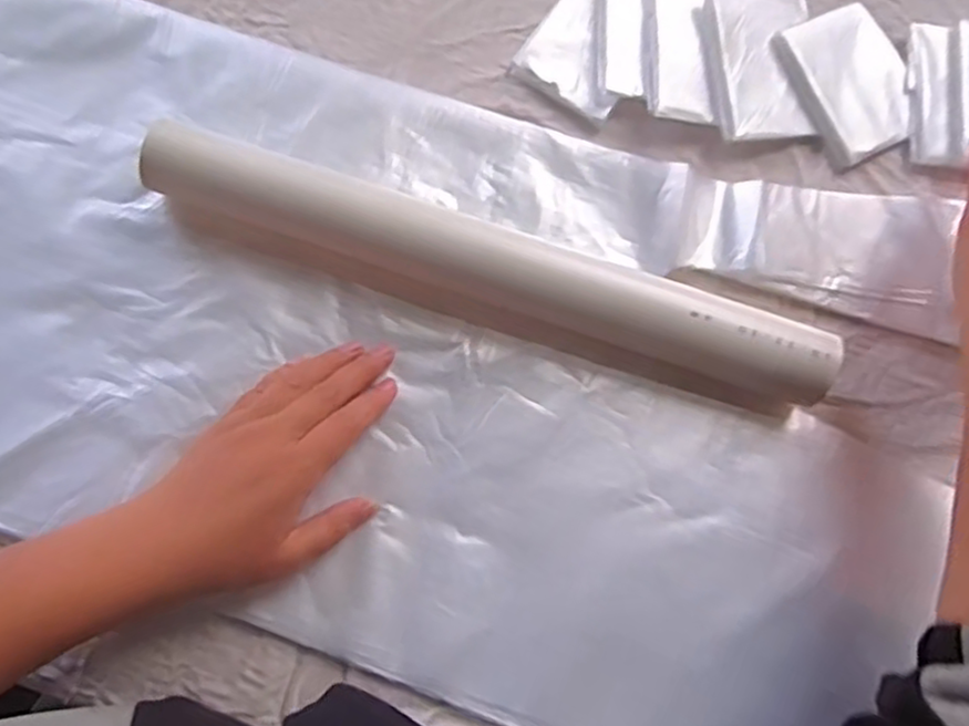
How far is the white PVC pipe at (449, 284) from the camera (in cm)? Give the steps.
Edge pixels: (137, 159), (832, 386)
Actual span ~ 38.1 cm
Span in the image = sqrt((832 - 137)**2 + (386 - 159)**2) = 731 px
Focal length ~ 750 px
Distance from the camera = focal length * actual span / span in the image = 750 * 38.1 / 731 = 39.1 cm
